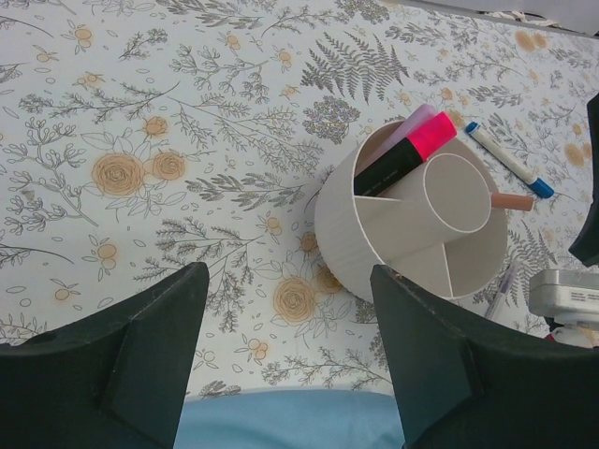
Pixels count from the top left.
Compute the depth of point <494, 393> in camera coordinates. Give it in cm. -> 6.1 centimeters
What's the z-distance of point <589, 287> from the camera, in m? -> 0.205 meters
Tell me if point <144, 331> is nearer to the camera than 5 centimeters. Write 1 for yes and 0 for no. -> 0
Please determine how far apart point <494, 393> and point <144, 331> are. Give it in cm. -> 7.5 centimeters
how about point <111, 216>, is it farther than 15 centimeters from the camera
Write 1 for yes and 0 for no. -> 1
